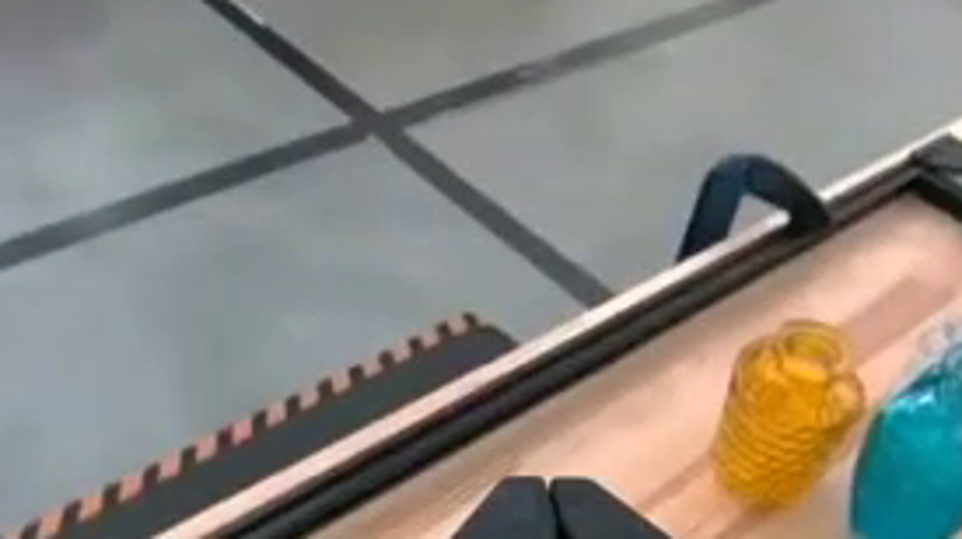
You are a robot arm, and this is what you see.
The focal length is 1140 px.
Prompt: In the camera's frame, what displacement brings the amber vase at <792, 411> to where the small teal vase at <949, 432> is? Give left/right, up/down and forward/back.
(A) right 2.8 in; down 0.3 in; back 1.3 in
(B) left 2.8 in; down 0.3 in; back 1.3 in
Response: (A)

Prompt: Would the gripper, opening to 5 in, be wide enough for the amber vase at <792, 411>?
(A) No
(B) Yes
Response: (B)

